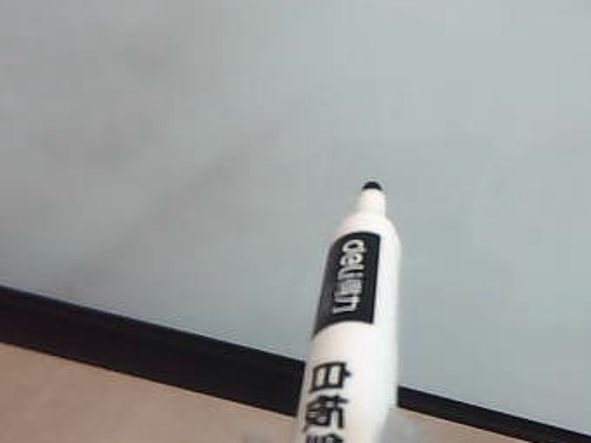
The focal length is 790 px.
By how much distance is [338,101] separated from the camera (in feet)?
1.177

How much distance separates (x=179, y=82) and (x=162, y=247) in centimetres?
10.4

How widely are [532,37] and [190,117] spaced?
0.554ft

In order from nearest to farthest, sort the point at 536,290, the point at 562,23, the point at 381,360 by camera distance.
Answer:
the point at 381,360
the point at 562,23
the point at 536,290

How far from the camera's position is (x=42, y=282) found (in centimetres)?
49.3

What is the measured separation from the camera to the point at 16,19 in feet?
1.281

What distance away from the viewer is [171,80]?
1.253 ft

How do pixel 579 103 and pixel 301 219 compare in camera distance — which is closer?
pixel 579 103

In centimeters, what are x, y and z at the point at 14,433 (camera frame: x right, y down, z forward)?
(-41.6, 31.6, 129.1)

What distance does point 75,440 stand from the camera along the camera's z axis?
127.9cm

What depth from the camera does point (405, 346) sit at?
1.409 feet

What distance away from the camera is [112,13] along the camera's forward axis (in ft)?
1.217

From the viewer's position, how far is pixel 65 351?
1.644 feet

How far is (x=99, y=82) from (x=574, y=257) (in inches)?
9.59

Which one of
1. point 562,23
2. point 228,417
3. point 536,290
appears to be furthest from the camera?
point 228,417

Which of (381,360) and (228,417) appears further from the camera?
(228,417)

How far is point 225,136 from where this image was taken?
39.0 cm

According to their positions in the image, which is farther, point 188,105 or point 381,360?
point 188,105

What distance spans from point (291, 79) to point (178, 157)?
80 mm

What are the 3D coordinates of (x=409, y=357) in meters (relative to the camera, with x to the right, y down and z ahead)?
(0.062, 0.074, 0.433)

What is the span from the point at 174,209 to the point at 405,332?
0.138 m

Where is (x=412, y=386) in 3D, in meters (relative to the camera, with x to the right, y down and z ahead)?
(0.065, 0.092, 0.444)

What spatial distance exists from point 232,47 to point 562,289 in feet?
0.640
